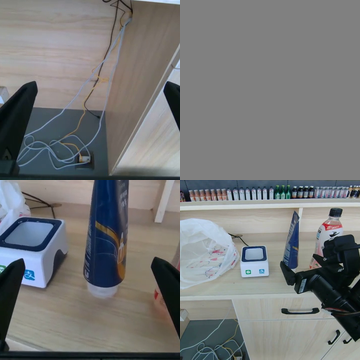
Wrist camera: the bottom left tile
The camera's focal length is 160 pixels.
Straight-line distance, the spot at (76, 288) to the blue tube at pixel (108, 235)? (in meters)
0.111 meters.
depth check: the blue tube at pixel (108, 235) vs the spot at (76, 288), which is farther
The spot at (76, 288).
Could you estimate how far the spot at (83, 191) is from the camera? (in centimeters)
54.0 centimeters.
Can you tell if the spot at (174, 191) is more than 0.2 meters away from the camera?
Yes.
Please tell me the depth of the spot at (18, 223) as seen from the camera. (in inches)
11.1 inches.
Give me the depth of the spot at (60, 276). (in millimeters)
267 millimeters.
